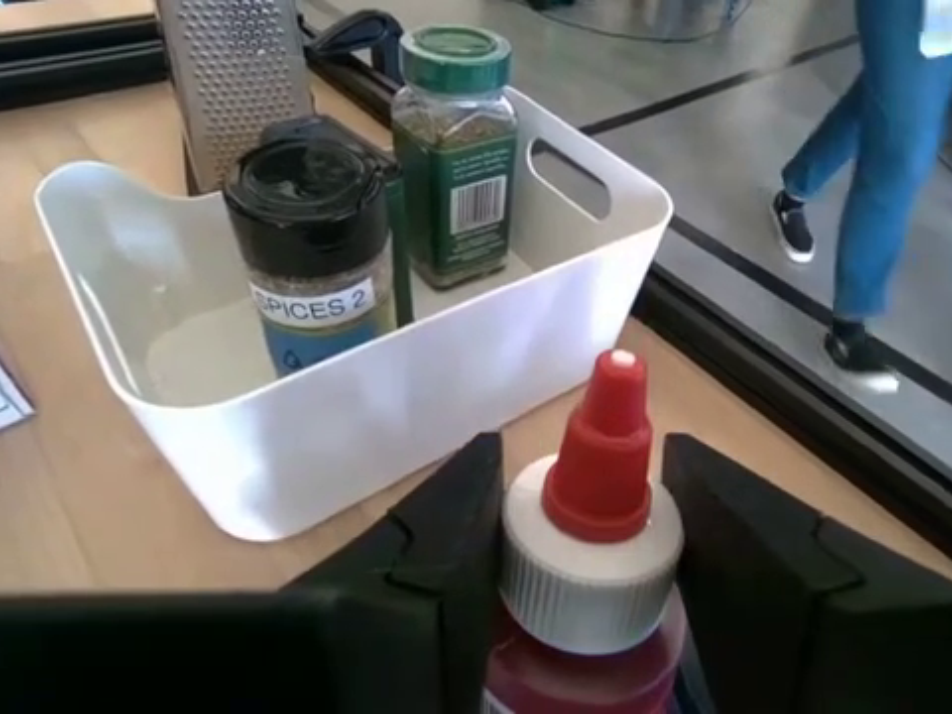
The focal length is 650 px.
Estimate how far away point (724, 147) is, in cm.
231.8
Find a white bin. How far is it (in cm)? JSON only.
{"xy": [286, 447], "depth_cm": 18.3}
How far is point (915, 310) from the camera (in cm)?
173.1
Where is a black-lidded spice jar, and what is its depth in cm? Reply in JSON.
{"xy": [304, 189], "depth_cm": 17.9}
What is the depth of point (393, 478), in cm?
23.4
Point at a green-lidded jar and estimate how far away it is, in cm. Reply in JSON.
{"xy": [455, 119], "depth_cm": 26.2}
